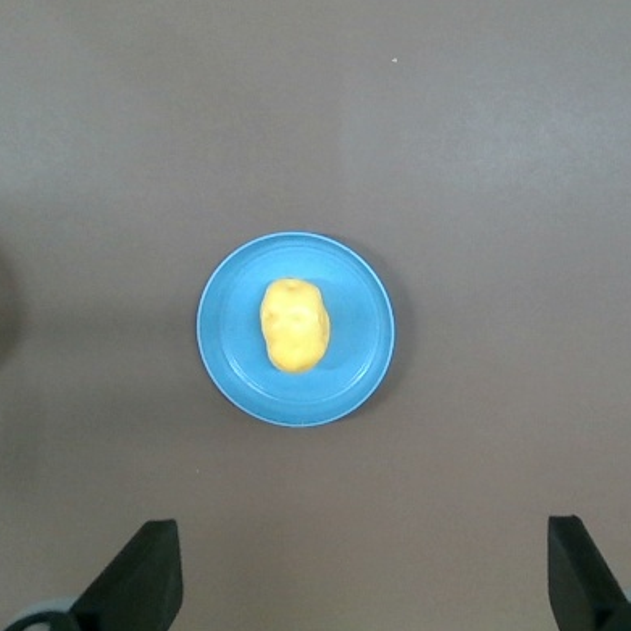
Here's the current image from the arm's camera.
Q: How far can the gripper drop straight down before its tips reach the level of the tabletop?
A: The tips are 47.6 cm up.
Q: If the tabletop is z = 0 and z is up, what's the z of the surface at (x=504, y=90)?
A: It's 0.0 cm up.
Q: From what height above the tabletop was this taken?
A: It's 62.9 cm up.
